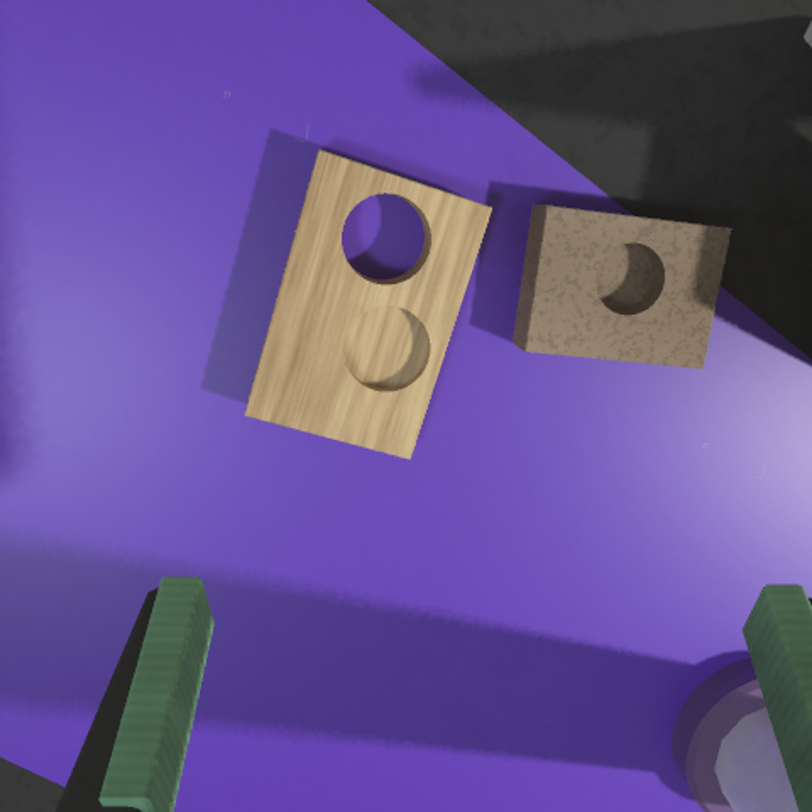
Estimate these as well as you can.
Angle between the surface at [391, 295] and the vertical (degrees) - 90 degrees
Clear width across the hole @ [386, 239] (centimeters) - 3.6 centimeters
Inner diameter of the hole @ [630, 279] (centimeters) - 3.0 centimeters
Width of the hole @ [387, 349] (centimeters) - 3.6 centimeters
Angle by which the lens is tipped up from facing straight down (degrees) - 16 degrees
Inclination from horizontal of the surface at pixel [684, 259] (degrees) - 0 degrees
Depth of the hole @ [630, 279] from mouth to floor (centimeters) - 1.3 centimeters
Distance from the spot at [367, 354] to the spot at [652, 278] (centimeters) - 12.7 centimeters
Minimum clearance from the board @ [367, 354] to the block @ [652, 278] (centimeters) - 2.1 centimeters
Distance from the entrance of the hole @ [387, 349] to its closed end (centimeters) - 0.7 centimeters
